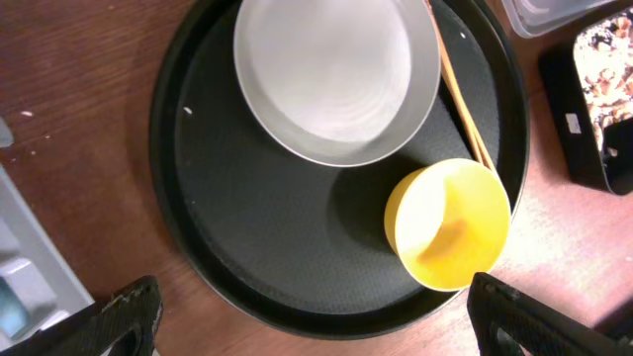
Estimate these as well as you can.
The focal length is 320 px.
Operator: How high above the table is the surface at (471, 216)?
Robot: 0.021 meters
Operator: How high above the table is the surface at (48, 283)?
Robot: 0.059 meters
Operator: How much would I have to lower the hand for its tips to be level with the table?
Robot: 0.202 meters
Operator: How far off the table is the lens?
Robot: 0.292 meters
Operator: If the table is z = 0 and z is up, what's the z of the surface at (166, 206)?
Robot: 0.019 meters
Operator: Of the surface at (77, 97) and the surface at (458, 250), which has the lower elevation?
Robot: The surface at (77, 97)
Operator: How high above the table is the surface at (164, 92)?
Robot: 0.017 meters
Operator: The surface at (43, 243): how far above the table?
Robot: 0.041 meters
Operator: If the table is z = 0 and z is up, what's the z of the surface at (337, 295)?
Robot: 0.000 meters
